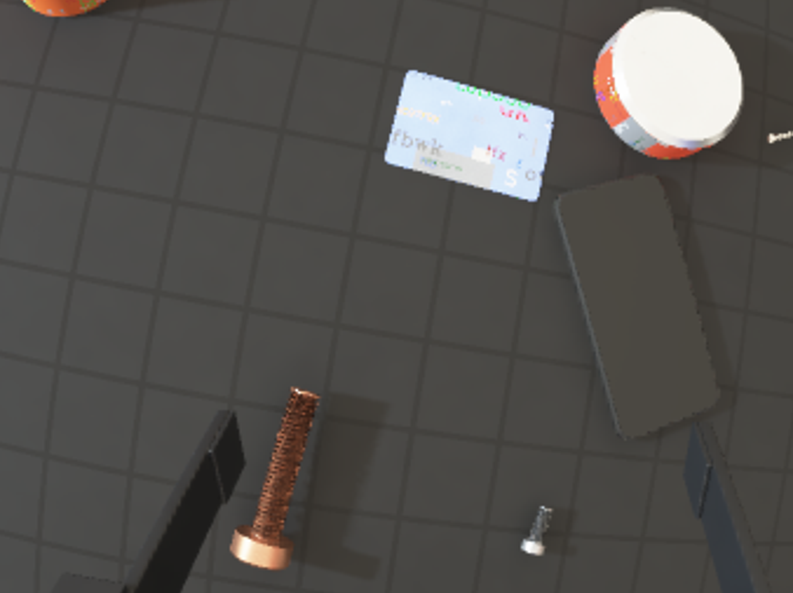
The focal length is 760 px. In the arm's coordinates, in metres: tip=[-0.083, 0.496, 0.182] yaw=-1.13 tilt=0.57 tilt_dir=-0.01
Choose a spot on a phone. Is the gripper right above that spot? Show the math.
Phone: at (636, 303)
Going straight down, the gripper lands at: (367, 385)
Gap right in the picture ≈ 0.146 m
Gap up in the picture ≈ 0.046 m
Picture right, in the arm's axes = (cos(yaw), sin(yaw)) = (cos(-1.13), sin(-1.13)) = (0.427, -0.904)
Picture up, in the arm's axes = (-sin(yaw), cos(yaw)) = (0.904, 0.427)
Move = gap right * picture right + gap up * picture up = 0.146 * (0.427, -0.904) + 0.046 * (0.904, 0.427) = (0.104, -0.112) m
New position = tip + move = (-0.083, 0.496) + (0.104, -0.112) = (0.021, 0.384) m
Length of the move = sqrt(0.104^2 + (-0.112)^2) = 0.153 m
Lined up (within 0.02 m)? 0.153 >= 0.02, so no
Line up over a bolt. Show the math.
Bolt: at (278, 491)
Going straight down, the gripper lands at: (367, 385)
Gap right in the picture ≈ -0.045 m
Gap up in the picture ≈ -0.052 m
Picture right, in the arm's axes = (cos(yaw), sin(yaw)) = (cos(-1.13), sin(-1.13)) = (0.427, -0.904)
Picture up, in the arm's axes = (-sin(yaw), cos(yaw)) = (0.904, 0.427)
Move = gap right * picture right + gap up * picture up = -0.045 * (0.427, -0.904) + (-0.052) * (0.904, 0.427) = (-0.066, 0.018) m
New position = tip + move = (-0.083, 0.496) + (-0.066, 0.018) = (-0.149, 0.514) m
Length of the move = sqrt((-0.066)^2 + 0.018^2) = 0.068 m
Lined up already (within 0.02 m)? 0.068 >= 0.02, so no
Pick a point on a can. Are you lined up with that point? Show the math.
Can: at (669, 83)
Going straight down, the gripper lands at: (367, 385)
Gap right in the picture ≈ 0.155 m
Gap up in the picture ≈ 0.167 m
Picture right, in the arm's axes = (cos(yaw), sin(yaw)) = (cos(-1.13), sin(-1.13)) = (0.427, -0.904)
Picture up, in the arm's axes = (-sin(yaw), cos(yaw)) = (0.904, 0.427)
Move = gap right * picture right + gap up * picture up = 0.155 * (0.427, -0.904) + 0.167 * (0.904, 0.427) = (0.217, -0.069) m
New position = tip + move = (-0.083, 0.496) + (0.217, -0.069) = (0.134, 0.427) m
Length of the move = sqrt(0.217^2 + (-0.069)^2) = 0.228 m
Lined up (within 0.02 m)? 0.228 >= 0.02, so no
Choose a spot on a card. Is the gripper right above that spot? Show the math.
Card: at (470, 137)
Going straight down, the gripper lands at: (367, 385)
Gap right in the picture ≈ 0.051 m
Gap up in the picture ≈ 0.134 m
Picture right, in the arm's axes = (cos(yaw), sin(yaw)) = (cos(-1.13), sin(-1.13)) = (0.427, -0.904)
Picture up, in the arm's axes = (-sin(yaw), cos(yaw)) = (0.904, 0.427)
Move = gap right * picture right + gap up * picture up = 0.051 * (0.427, -0.904) + 0.134 * (0.904, 0.427) = (0.143, 0.011) m
New position = tip + move = (-0.083, 0.496) + (0.143, 0.011) = (0.060, 0.507) m
Length of the move = sqrt(0.143^2 + 0.011^2) = 0.143 m
Lined up (within 0.02 m)? 0.143 >= 0.02, so no
